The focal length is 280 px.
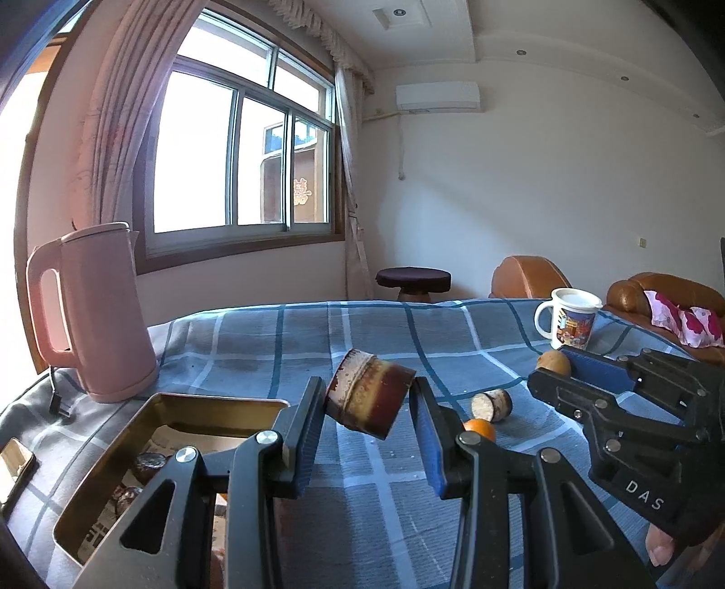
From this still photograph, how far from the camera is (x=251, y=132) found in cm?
136.9

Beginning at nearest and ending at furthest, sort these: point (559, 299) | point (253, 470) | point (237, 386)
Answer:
point (253, 470)
point (237, 386)
point (559, 299)

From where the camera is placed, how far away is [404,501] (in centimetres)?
16.9

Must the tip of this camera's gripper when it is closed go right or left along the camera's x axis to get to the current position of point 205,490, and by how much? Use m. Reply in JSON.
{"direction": "left", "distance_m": 0.047}

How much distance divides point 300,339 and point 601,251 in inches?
111.85

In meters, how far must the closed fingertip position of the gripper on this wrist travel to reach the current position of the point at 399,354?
0.273

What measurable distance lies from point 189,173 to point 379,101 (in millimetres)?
2145

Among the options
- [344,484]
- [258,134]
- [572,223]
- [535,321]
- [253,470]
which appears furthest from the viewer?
[572,223]

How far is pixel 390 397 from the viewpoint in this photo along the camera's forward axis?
104 millimetres

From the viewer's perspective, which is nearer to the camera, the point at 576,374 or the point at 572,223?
the point at 576,374

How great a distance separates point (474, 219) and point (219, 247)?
6.872ft

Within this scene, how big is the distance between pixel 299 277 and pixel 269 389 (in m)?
1.681

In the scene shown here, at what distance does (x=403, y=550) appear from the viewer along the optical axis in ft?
0.420

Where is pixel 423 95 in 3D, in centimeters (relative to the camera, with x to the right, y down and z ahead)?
(54.3, -200.6, 195.8)

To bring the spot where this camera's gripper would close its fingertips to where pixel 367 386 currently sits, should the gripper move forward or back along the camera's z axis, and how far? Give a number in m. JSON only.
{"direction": "back", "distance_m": 0.026}

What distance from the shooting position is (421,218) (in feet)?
8.158

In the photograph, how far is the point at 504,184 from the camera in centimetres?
210.1

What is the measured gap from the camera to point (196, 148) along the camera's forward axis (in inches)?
40.86

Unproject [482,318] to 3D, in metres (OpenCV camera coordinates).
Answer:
(0.205, 0.011, 0.457)

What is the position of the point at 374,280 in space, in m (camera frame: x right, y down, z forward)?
(0.087, -0.310, 2.724)

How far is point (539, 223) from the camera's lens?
6.808 feet

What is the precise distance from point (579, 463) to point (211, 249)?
144.9cm

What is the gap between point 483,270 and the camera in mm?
2403

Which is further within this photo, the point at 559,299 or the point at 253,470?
the point at 559,299

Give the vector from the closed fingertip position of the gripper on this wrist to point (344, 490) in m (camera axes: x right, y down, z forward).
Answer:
(-0.016, 0.101, 0.051)

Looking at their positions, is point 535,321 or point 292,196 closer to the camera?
point 535,321
